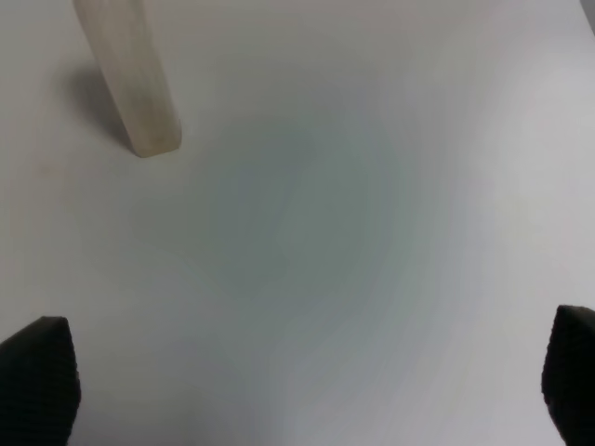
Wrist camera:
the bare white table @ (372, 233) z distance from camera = 420 mm
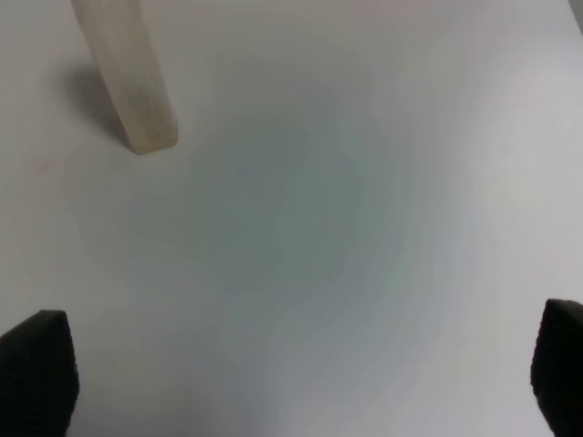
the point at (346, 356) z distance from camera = 357 mm
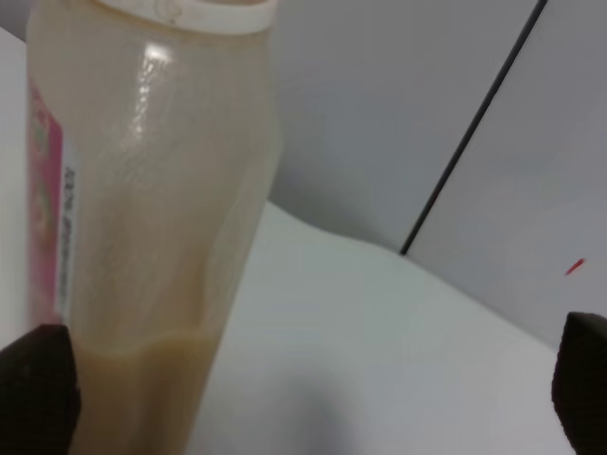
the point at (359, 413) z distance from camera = 210 mm
